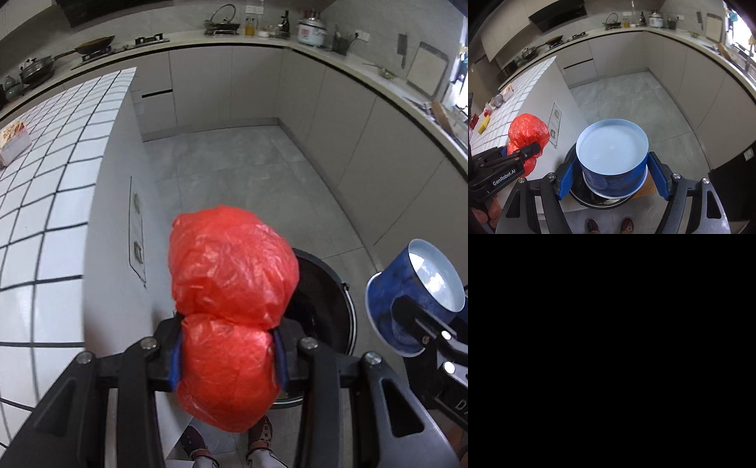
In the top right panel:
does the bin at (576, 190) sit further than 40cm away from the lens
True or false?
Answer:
false
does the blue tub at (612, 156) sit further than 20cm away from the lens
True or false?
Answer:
false
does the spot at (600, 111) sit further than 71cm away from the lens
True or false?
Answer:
true
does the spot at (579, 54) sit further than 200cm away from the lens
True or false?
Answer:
false
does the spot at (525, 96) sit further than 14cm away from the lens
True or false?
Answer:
true
